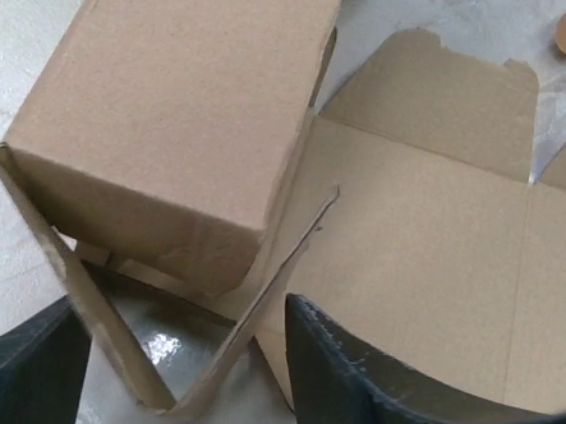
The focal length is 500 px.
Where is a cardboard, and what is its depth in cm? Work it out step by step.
Location: (153, 138)
Opposite edges: (64, 36), (306, 110)
Size in the image = √((306 − 64)² + (110 − 36)²) = 253 px
True size ≈ 5.5 cm
Distance = focal length × true size / size in the image = 500 × 5.5 / 253 = 10.9 cm
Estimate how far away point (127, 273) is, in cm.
19.5
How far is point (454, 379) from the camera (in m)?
0.186
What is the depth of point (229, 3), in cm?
11.7
